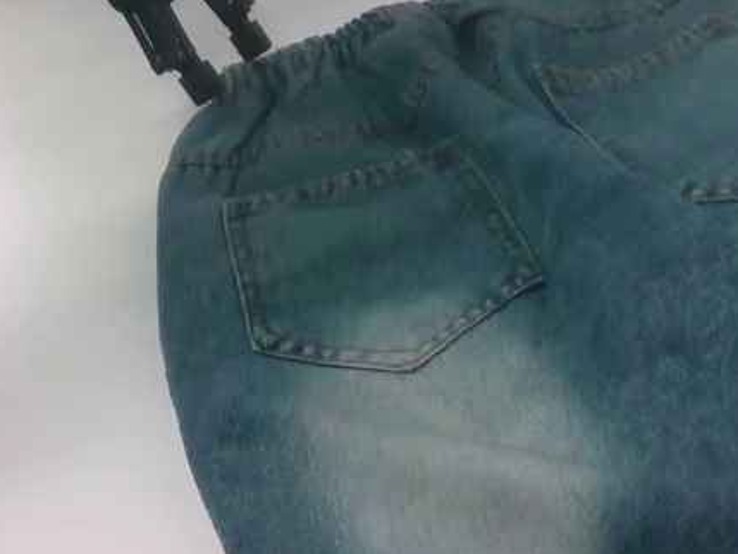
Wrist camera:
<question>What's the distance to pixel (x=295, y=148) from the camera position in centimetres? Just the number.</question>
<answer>52.2</answer>
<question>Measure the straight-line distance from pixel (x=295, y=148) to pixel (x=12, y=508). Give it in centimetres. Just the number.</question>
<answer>22.6</answer>
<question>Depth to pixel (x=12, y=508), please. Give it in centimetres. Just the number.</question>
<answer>37.8</answer>
